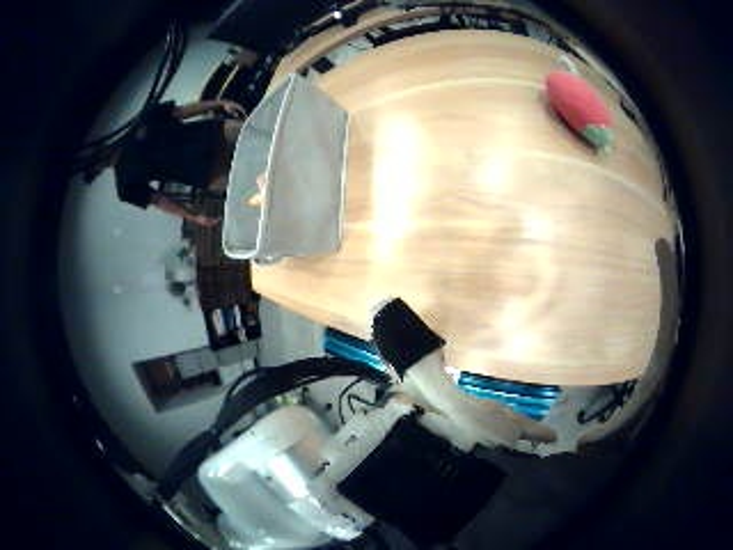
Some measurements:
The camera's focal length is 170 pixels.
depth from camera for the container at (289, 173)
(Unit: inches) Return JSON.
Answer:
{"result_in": 8.5}
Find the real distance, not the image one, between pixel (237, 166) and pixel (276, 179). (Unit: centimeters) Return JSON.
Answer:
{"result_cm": 25.1}
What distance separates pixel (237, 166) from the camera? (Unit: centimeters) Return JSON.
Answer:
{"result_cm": 30.9}
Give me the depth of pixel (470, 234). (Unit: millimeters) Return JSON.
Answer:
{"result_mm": 208}
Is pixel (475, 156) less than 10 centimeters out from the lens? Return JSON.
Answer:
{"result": false}
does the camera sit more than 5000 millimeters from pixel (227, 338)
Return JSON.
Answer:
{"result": false}
